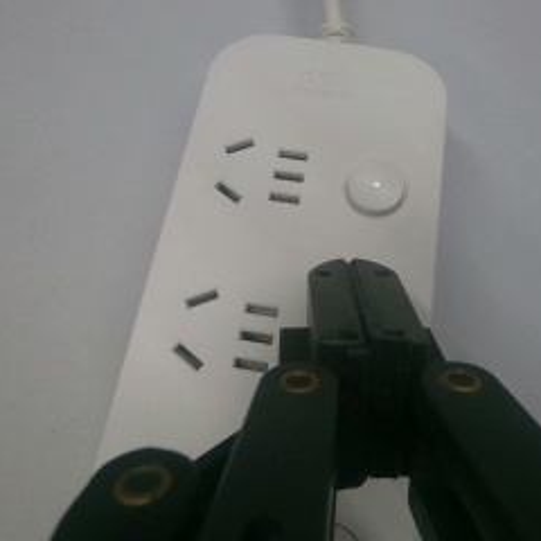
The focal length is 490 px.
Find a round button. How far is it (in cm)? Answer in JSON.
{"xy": [379, 185], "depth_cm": 12.1}
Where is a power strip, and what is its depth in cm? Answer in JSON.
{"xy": [269, 258], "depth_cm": 11.6}
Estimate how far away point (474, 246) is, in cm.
15.2
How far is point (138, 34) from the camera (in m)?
0.181
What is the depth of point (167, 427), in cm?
10.4
